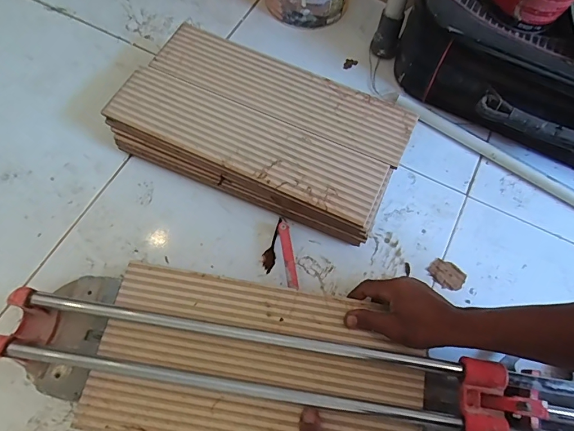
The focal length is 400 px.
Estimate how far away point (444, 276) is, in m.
0.58
